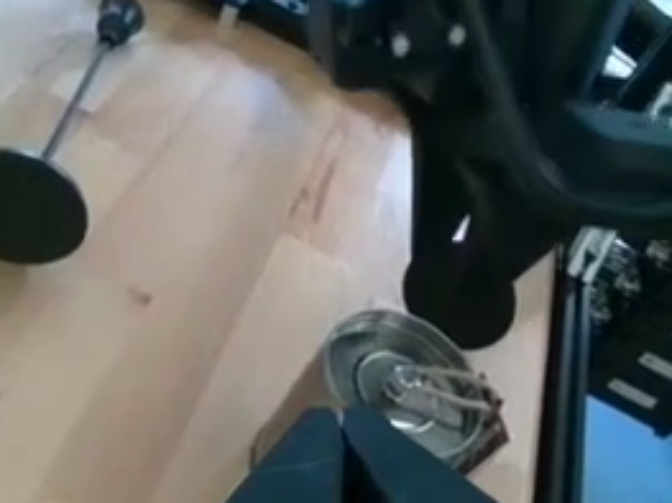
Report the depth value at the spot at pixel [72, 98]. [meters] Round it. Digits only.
0.52
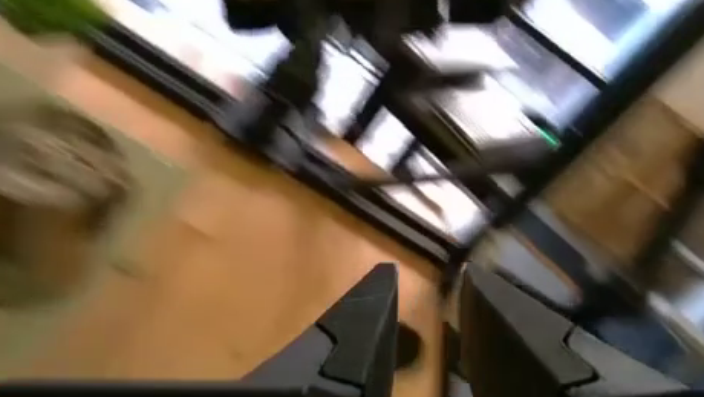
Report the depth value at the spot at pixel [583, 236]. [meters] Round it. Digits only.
3.57
